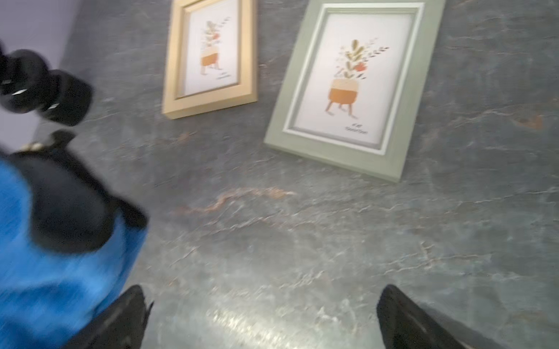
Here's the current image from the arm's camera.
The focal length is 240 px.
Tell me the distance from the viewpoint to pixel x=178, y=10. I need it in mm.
Around 379 mm.
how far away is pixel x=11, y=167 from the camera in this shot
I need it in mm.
Around 115 mm.
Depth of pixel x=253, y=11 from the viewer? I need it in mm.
Around 339 mm.
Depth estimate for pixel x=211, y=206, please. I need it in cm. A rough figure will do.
Around 31 cm.
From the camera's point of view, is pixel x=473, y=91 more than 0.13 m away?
Yes.
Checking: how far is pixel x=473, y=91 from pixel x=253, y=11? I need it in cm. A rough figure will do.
Around 28 cm.
